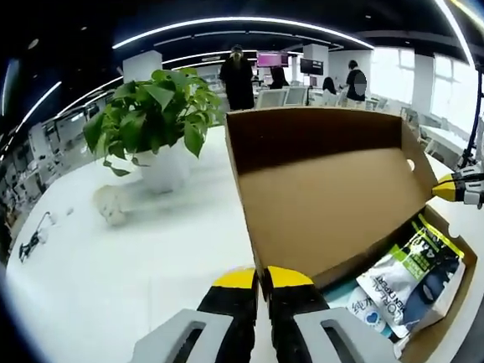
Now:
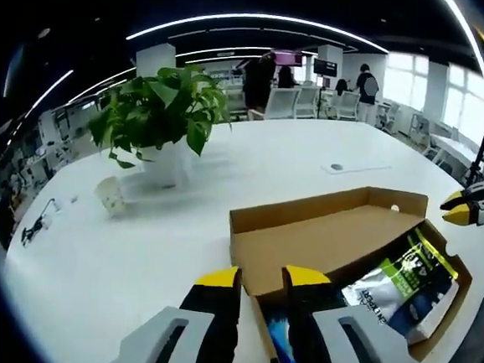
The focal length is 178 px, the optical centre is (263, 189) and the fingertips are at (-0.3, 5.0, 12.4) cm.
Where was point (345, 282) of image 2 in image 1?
[359, 271]
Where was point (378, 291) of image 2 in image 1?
[391, 276]
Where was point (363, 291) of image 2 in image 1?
[377, 277]
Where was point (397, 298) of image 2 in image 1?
[410, 281]
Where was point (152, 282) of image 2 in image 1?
[160, 290]
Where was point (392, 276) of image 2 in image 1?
[402, 260]
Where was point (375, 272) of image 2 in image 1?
[386, 258]
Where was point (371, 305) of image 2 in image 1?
[387, 290]
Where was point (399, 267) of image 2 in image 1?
[407, 252]
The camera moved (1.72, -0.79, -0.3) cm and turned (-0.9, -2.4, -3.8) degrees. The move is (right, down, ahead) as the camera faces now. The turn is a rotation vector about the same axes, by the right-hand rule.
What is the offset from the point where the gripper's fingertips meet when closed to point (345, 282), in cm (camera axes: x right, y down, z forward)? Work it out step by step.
In image 1: (359, 271)
Lens distortion: too large to triangulate
Estimated depth ≈ 18.3 cm
Right of the camera ≈ 10.3 cm
Down from the camera ≈ 11.7 cm
From the fingertips = (right, down, depth) − fingertips = (10.3, 11.7, 18.3) − (-0.3, 5.0, 12.4) = (10.6, 6.7, 5.9) cm
Would closing now pinch that exact spot? no
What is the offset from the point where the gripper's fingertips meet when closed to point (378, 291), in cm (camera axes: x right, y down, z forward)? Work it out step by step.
In image 1: (391, 276)
Lens distortion: too large to triangulate
Estimated depth ≈ 15.6 cm
Right of the camera ≈ 14.0 cm
Down from the camera ≈ 12.4 cm
From the fingertips = (right, down, depth) − fingertips = (14.0, 12.4, 15.6) − (-0.3, 5.0, 12.4) = (14.3, 7.4, 3.2) cm
Would closing now pinch that exact spot? no
